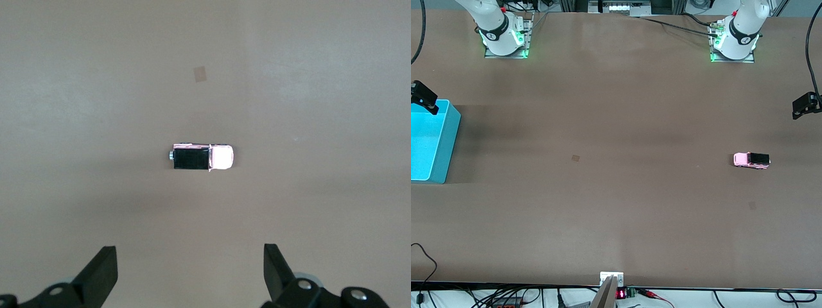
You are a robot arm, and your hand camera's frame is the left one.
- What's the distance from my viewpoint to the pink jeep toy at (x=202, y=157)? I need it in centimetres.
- It's roughly 50.2 cm from the lens.
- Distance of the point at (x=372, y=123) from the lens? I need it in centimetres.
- Close to 52.8 cm.
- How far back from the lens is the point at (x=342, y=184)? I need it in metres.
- 0.551 m.
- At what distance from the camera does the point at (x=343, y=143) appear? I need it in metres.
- Approximately 0.536 m.
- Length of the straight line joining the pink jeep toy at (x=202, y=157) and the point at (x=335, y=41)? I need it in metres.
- About 0.360 m.
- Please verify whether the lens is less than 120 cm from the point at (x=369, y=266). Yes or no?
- yes
